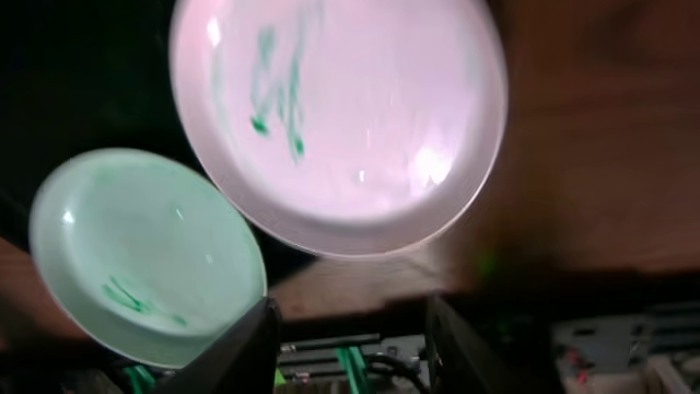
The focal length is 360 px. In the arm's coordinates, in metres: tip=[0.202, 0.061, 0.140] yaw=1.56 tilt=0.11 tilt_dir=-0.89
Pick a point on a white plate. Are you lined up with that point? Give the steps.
White plate: at (339, 120)
Going straight down, the gripper lands at: (368, 138)
Offset right in the picture ≈ -0.019 m
Offset up in the picture ≈ 0.011 m
Picture right, in the arm's axes = (cos(yaw), sin(yaw)) = (cos(1.56), sin(1.56)) = (0.011, 1.000)
Picture up, in the arm's axes = (-sin(yaw), cos(yaw)) = (-1.000, 0.011)
Move = offset right × picture right + offset up × picture up = -0.019 × (0.011, 1.000) + 0.011 × (-1.000, 0.011) = (-0.011, -0.019) m
Target = tip + move = (0.202, 0.061) + (-0.011, -0.019) = (0.191, 0.042) m
Distance to move = √((-0.011)² + (-0.019)²) = 0.022 m
Lined up (within 0.02 m)? 0.022 ≥ 0.02, so no
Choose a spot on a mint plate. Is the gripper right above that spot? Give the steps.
Mint plate: at (142, 257)
Going straight down, the gripper lands at: (368, 138)
Offset right in the picture ≈ -0.182 m
Offset up in the picture ≈ -0.108 m
Picture right, in the arm's axes = (cos(yaw), sin(yaw)) = (cos(1.56), sin(1.56)) = (0.011, 1.000)
Picture up, in the arm's axes = (-sin(yaw), cos(yaw)) = (-1.000, 0.011)
Move = offset right × picture right + offset up × picture up = -0.182 × (0.011, 1.000) + (-0.108) × (-1.000, 0.011) = (0.106, -0.183) m
Target = tip + move = (0.202, 0.061) + (0.106, -0.183) = (0.308, -0.122) m
Distance to move = √(0.106² + (-0.183)²) = 0.211 m
Lined up (within 0.02 m)? 0.211 ≥ 0.02, so no
